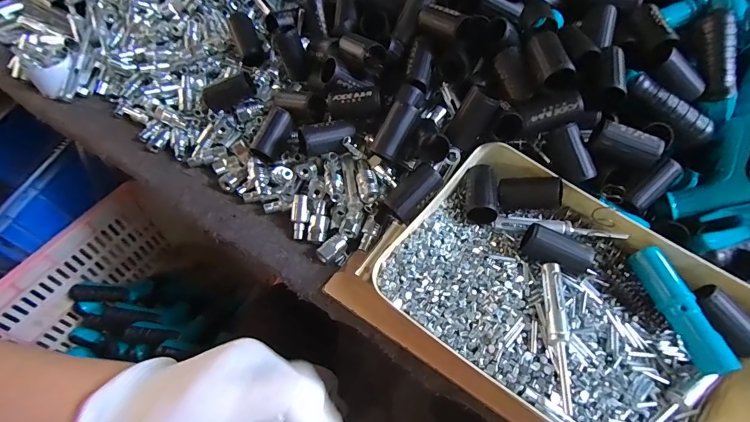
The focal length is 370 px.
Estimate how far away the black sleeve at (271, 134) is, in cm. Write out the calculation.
Opposite edges: (286, 110), (260, 159)
Physical span ~ 6.8 cm
Span in the image = sqrt((286 - 260)**2 + (159 - 110)**2) = 55 px
Distance = focal length * physical span / span in the image = 370 * 6.8 / 55 = 45.7 cm
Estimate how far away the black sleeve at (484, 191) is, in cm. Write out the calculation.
Opposite edges: (482, 164), (482, 225)
Physical span ~ 6.6 cm
Span in the image = 225 - 164 = 61 px
Distance = focal length * physical span / span in the image = 370 * 6.6 / 61 = 40.0 cm
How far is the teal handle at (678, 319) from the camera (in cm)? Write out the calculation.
Opposite edges: (638, 250), (724, 374)
Physical span ~ 14.1 cm
Span in the image = sqrt((724 - 638)**2 + (374 - 250)**2) = 151 px
Distance = focal length * physical span / span in the image = 370 * 14.1 / 151 = 34.5 cm
